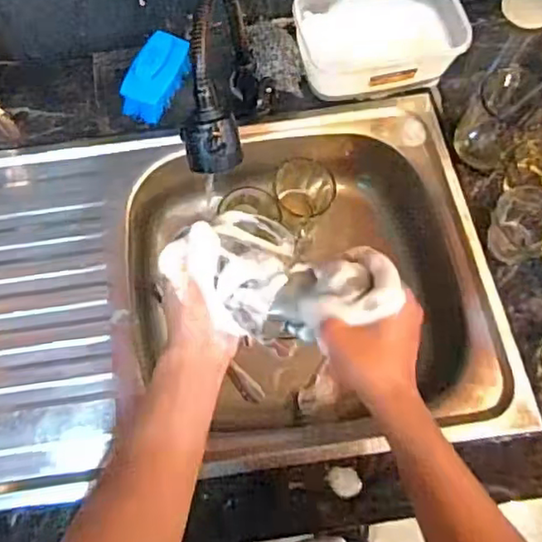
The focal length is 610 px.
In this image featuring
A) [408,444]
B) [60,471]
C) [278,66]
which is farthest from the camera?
[278,66]

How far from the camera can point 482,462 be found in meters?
0.652

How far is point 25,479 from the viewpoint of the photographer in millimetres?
640

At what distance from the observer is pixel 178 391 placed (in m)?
0.530

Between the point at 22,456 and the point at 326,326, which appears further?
the point at 22,456

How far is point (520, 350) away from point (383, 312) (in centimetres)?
26.2

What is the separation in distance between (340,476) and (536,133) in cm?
43.4

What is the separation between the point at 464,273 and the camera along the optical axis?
0.716 meters

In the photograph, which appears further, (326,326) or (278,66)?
(278,66)

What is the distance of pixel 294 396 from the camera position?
0.794 meters

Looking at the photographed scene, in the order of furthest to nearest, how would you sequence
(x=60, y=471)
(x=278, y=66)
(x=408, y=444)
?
(x=278, y=66) > (x=60, y=471) > (x=408, y=444)

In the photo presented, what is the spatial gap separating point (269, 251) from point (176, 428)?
0.167m

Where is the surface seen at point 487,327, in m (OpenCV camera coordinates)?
(0.229, 0.055, 0.705)

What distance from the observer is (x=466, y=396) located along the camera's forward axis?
2.255 ft

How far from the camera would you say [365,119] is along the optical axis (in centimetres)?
76.8

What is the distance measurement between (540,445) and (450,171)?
301mm

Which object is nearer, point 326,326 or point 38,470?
point 326,326

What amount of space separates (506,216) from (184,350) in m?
0.414

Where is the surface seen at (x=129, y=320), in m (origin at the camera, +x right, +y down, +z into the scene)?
(-0.159, 0.052, 0.687)

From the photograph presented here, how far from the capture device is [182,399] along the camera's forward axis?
1.739 ft

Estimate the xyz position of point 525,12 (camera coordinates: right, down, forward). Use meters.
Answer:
(0.341, -0.350, 0.813)

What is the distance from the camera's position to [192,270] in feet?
1.769

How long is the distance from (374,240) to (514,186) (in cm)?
23.2
